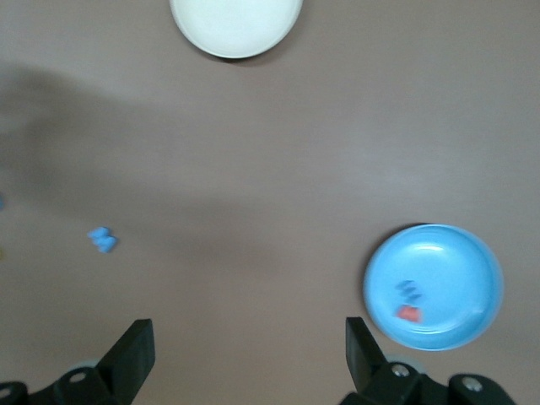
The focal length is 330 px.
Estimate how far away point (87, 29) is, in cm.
52.8
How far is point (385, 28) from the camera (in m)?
0.496
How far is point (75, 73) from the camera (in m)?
0.534
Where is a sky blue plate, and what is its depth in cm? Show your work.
Pixel: (434, 278)
Edges: (433, 224), (433, 349)
Size in pixels = 349 - 224 = 125 px
Real size ≈ 19.4 cm
Distance = focal length · real size / size in pixels = 330 · 19.4 / 125 = 51.2 cm
